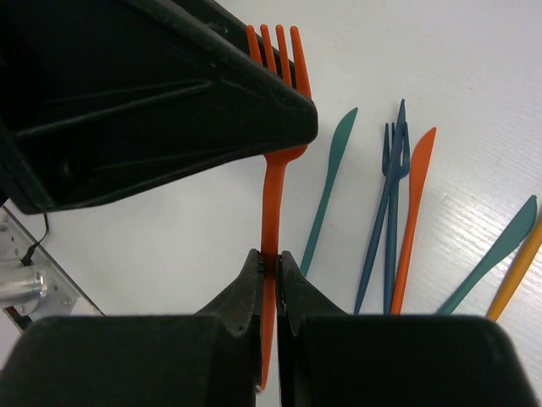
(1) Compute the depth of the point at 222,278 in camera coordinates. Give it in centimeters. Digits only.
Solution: 35.5
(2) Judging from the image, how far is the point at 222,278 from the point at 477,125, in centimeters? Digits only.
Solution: 27.6
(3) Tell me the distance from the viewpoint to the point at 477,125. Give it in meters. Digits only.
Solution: 0.263
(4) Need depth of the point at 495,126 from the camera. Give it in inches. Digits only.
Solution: 10.2
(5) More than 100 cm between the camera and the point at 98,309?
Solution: No.
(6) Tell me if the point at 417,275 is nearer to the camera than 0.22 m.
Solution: No.
